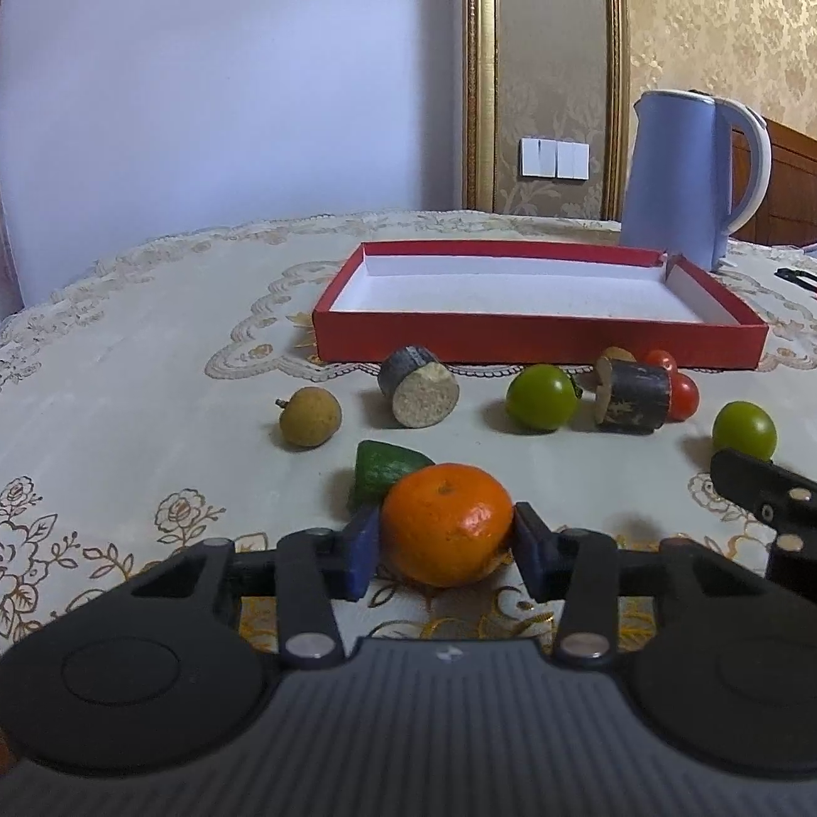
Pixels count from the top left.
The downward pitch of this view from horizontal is 33 deg.
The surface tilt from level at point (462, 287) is 1 deg.
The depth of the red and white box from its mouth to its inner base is 3.1cm.
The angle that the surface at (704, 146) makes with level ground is 85 deg.
